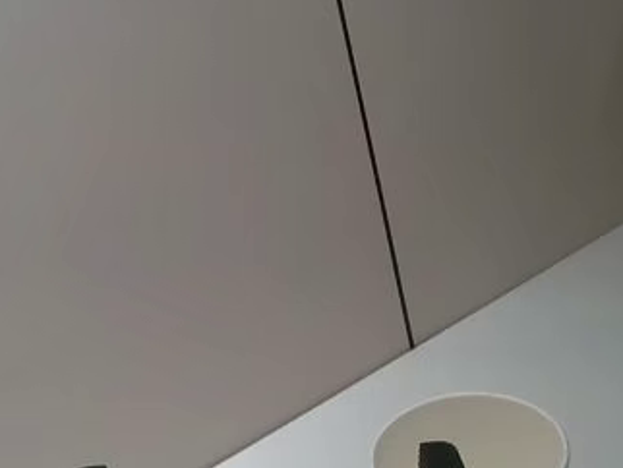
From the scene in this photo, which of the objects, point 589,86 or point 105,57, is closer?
point 105,57

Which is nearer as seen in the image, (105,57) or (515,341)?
(105,57)

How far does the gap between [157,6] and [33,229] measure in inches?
6.62

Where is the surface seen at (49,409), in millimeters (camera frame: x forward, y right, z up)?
(520, -185, -124)

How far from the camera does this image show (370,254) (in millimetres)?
667

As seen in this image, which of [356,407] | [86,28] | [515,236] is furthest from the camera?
[515,236]

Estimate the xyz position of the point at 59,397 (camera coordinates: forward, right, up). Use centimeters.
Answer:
(52.3, -17.9, -11.6)

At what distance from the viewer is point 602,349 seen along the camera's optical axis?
62.2 cm

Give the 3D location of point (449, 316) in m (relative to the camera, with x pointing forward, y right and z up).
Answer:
(0.741, 0.129, -0.078)

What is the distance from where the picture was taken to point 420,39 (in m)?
0.642

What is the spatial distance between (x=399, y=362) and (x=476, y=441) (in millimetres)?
230

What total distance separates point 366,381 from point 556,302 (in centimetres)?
18.7

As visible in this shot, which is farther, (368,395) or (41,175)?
(368,395)

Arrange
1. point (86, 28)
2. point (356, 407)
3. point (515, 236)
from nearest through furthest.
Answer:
point (86, 28), point (356, 407), point (515, 236)

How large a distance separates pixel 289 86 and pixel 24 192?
213mm

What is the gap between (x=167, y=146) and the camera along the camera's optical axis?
527mm

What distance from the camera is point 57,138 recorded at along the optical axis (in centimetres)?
47.8

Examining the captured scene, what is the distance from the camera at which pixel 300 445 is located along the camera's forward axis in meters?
0.571

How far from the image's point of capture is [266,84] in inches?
22.16

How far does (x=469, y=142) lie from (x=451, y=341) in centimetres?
18.1

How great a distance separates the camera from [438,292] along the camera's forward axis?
0.725m

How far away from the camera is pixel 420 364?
0.638 metres

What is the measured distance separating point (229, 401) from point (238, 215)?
15.3 cm
